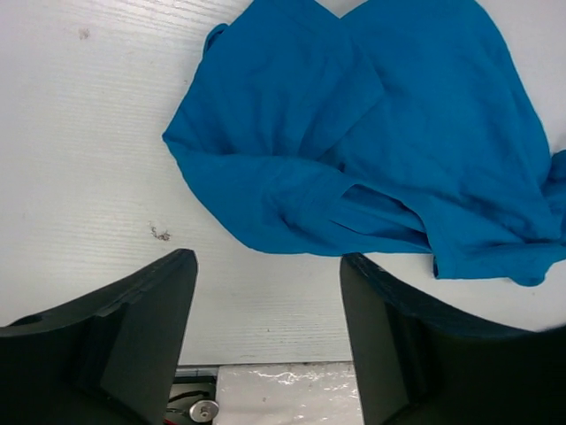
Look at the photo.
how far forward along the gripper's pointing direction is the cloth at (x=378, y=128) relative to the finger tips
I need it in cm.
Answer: 15.2 cm.
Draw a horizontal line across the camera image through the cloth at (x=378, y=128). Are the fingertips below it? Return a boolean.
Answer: True.
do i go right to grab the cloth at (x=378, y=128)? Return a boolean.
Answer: True
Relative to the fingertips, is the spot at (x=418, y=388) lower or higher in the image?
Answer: Lower.
